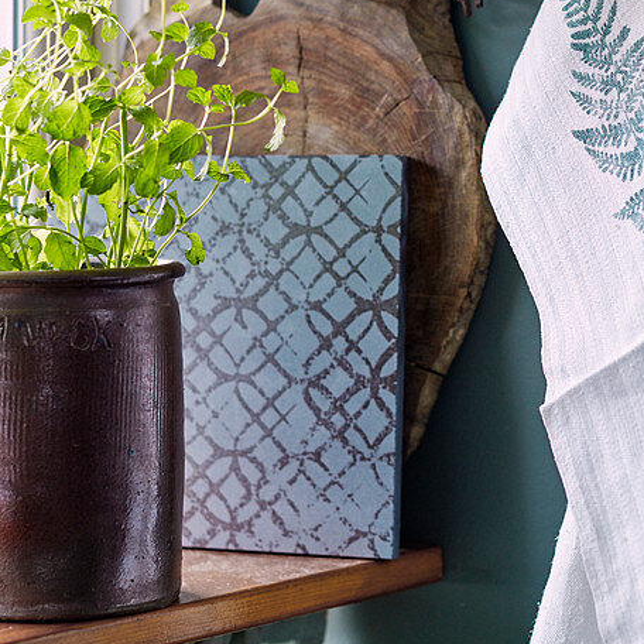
Question: Tell me how far into the scene pixel (420, 74) sits, measured from the camera.
a) 1.21 m
b) 1.71 m
Answer: a

Question: Estimate the camera's range to pixel (236, 415).
a) 0.61 m
b) 1.23 m
c) 2.48 m
d) 0.30 m
Answer: b

Question: how far between the blue patterned canvas near (295, 359) and the driftwood slab near (376, 112)
a) 0.09 m
b) 0.15 m
Answer: b

Question: distance from camera to the blue patterned canvas near (295, 359)?
a) 0.81 m
b) 1.22 m
c) 0.54 m
d) 0.36 m
Answer: b

Question: Depth of the driftwood slab near (376, 112) from the viewer?
a) 1.23 m
b) 2.30 m
Answer: a

